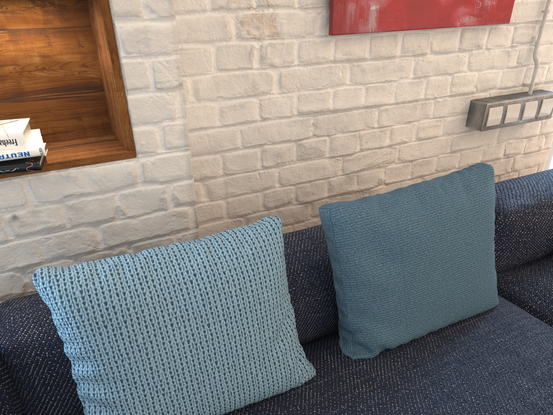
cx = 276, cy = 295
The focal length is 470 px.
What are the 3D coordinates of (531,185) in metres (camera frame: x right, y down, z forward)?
(0.89, -0.39, 1.65)

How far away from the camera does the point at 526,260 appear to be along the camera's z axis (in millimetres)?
1685

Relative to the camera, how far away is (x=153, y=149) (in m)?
1.16

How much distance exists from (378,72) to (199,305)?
108cm

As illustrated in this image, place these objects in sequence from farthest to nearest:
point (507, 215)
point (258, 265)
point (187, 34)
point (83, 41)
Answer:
point (507, 215) → point (187, 34) → point (83, 41) → point (258, 265)

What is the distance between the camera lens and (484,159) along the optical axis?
6.55 feet

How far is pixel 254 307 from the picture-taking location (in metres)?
1.01

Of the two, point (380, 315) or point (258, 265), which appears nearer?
point (258, 265)

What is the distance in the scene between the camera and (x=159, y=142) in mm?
1163

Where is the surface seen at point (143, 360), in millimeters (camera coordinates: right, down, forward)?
(-262, 129, 927)

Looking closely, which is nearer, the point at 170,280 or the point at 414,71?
the point at 170,280

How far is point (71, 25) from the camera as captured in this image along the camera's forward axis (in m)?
1.11

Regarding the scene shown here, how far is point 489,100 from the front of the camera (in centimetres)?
179

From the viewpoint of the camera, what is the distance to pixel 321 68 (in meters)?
1.45

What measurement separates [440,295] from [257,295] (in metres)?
0.53

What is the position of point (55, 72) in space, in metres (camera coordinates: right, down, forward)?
(-0.53, -0.54, 1.14)

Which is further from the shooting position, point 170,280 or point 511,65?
point 511,65

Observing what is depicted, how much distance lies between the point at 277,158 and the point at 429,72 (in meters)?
0.64

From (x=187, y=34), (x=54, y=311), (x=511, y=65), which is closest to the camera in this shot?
(x=54, y=311)

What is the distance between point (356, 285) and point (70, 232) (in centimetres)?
72

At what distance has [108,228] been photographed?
47.6 inches

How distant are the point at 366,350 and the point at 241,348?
15.2 inches

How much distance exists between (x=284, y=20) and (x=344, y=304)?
82 centimetres
